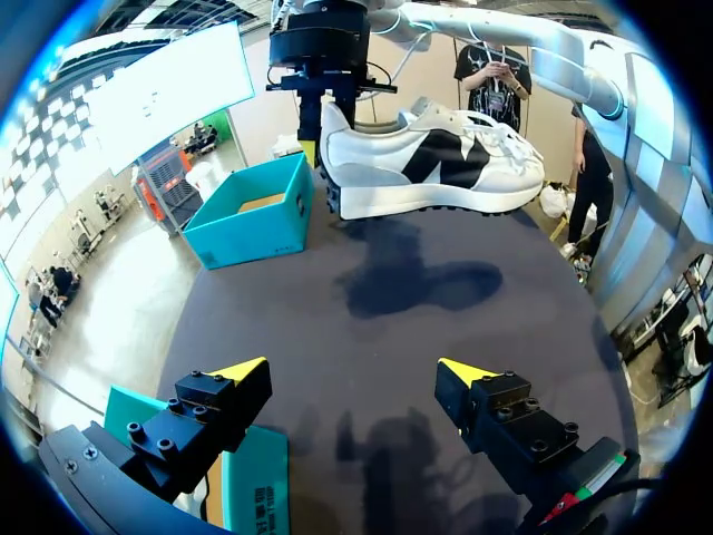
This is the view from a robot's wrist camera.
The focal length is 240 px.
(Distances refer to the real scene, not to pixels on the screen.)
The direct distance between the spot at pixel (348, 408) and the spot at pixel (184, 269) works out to 98.9 inches.
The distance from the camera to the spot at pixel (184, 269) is 80.2 inches.
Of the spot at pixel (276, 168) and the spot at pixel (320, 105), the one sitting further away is the spot at pixel (276, 168).
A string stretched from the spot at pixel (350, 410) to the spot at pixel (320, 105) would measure 15.2 inches.
